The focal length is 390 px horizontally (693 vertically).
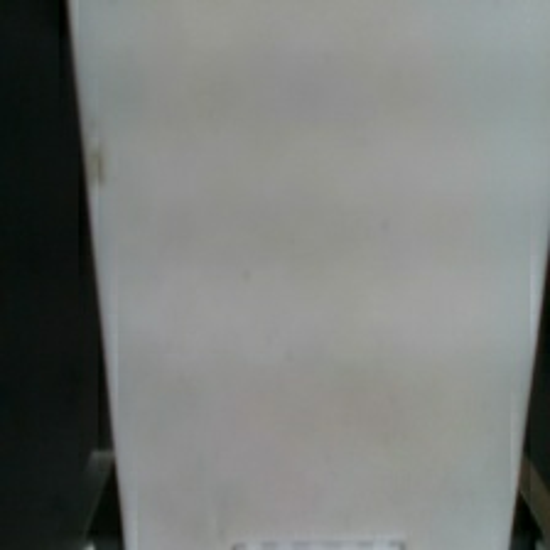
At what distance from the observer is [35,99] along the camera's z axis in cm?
19.9

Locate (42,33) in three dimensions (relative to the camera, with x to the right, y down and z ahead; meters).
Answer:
(-0.119, -0.067, 0.196)

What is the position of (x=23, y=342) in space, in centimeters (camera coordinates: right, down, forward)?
(-14.1, 2.2, 21.4)

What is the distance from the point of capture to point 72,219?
0.211 meters

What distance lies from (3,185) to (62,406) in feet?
0.245

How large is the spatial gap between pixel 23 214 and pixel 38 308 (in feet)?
0.097

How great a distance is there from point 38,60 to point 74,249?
57mm

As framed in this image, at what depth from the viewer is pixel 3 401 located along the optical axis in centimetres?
21.7

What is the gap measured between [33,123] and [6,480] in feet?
0.383

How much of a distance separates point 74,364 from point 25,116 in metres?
0.079

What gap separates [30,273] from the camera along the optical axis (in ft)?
0.690

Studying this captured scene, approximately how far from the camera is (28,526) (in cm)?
22.9

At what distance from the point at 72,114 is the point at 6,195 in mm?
42

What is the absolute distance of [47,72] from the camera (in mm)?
199

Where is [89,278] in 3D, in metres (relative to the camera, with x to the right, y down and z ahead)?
(-0.105, 0.003, 0.217)

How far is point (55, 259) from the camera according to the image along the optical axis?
0.695 feet

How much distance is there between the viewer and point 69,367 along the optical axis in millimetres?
221

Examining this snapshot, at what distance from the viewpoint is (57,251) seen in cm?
21.2
